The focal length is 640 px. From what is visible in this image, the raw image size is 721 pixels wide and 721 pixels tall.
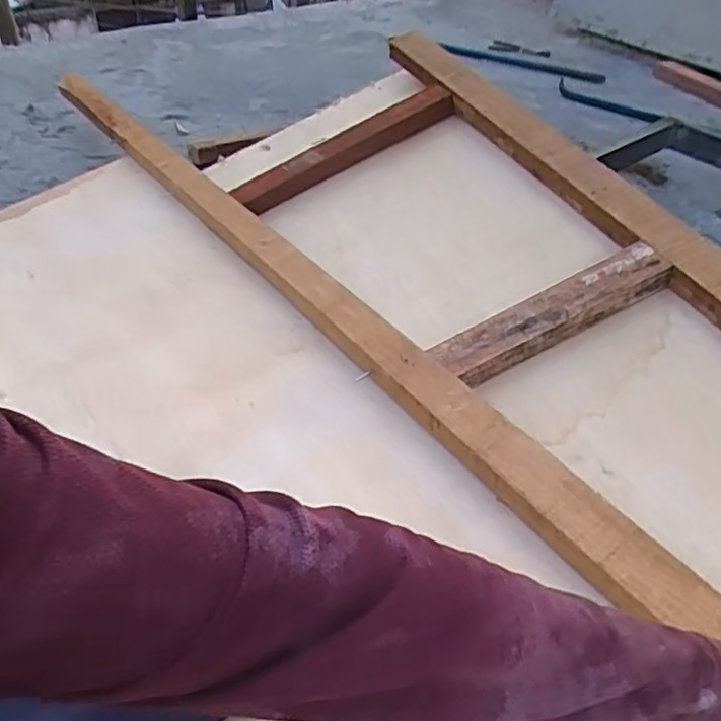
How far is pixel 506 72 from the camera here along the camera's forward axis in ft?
6.664

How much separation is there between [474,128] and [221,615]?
1.013 meters

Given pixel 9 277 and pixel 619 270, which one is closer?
pixel 619 270

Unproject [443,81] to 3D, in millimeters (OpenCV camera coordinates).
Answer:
(143, -482, 1107)

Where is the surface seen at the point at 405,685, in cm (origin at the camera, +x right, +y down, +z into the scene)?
(1.9, 14.1, 28.0)

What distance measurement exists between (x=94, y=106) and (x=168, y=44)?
0.882 metres

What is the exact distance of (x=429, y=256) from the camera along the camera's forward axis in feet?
2.987

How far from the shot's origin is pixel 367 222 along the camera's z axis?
0.996m

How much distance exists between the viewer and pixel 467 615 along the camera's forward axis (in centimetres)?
28.6

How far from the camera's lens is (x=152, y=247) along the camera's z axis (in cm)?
101.7

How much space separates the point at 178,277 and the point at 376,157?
1.340 ft

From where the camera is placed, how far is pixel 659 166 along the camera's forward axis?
5.088 ft

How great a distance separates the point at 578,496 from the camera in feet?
1.878

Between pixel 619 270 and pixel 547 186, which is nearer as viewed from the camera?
pixel 619 270

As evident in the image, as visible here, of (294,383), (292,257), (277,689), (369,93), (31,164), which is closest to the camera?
(277,689)

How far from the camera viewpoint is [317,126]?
4.074 feet

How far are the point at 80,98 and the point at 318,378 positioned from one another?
97.3 cm

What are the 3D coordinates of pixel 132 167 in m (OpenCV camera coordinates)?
(-0.421, -0.355, 1.177)

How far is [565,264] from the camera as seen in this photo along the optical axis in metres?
0.872

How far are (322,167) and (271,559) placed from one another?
3.102 ft

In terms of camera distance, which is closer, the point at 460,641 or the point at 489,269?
the point at 460,641

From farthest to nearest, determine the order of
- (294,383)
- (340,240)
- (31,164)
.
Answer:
1. (31,164)
2. (340,240)
3. (294,383)

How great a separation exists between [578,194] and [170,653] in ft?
2.814
